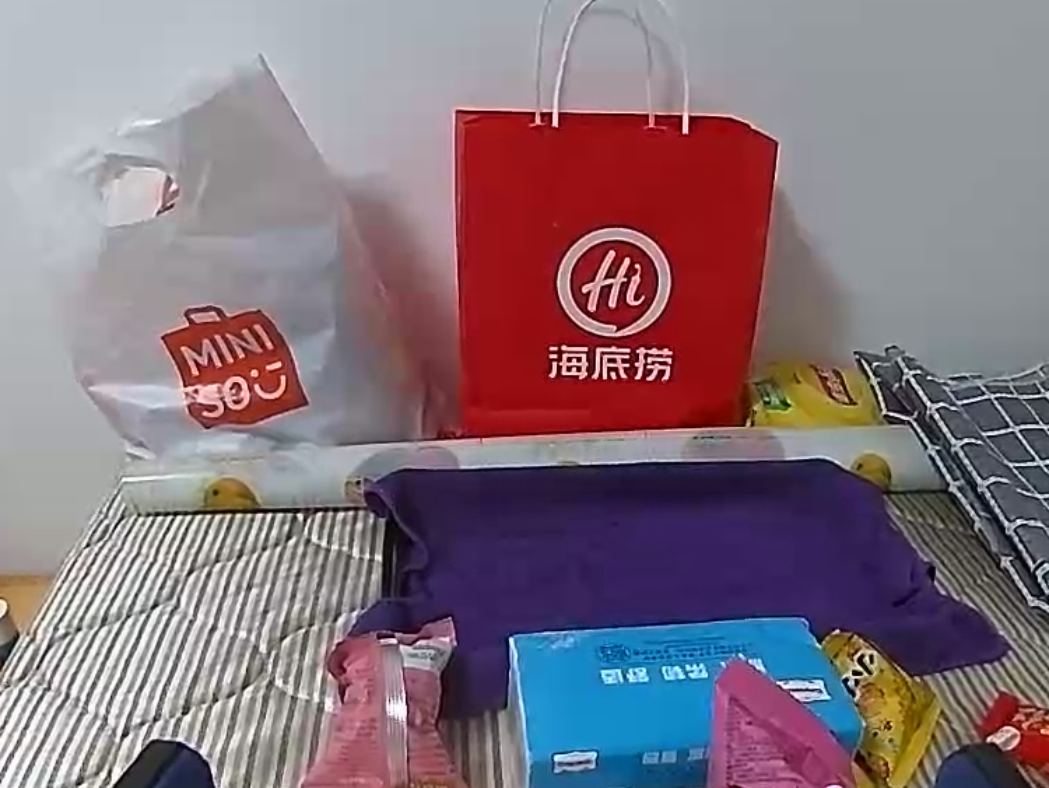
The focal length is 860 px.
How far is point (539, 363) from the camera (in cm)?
65.0
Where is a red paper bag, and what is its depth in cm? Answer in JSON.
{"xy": [609, 235], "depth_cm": 60.2}
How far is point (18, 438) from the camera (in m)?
0.72
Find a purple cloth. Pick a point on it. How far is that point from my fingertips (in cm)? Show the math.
Where the fingertips would meet: at (572, 728), depth ≈ 13.1 cm
Purple cloth: at (508, 550), depth ≈ 57.4 cm
Ahead = object depth - fingertip depth = 57.4 - 13.1 = 44.3 cm
Right of the fingertips ≈ -4.4 cm
Down from the fingertips ≈ -0.3 cm
Distance = sqrt(ahead^2 + right^2 + down^2) = sqrt(44.3^2 + (-4.4)^2 + (-0.3)^2) = 44.5 cm
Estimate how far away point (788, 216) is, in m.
0.72
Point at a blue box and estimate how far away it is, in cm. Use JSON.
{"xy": [609, 708], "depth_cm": 37.0}
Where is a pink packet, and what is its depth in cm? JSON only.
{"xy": [383, 746], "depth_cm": 37.1}
